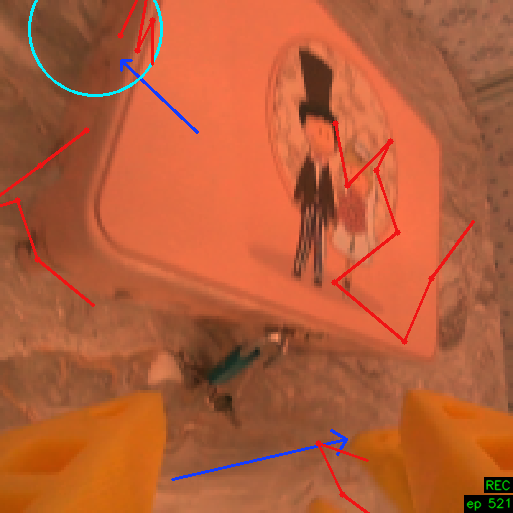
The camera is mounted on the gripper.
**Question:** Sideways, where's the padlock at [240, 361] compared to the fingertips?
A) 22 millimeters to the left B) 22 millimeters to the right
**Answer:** A)

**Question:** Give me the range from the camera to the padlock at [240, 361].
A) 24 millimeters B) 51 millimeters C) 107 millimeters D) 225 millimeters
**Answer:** D)

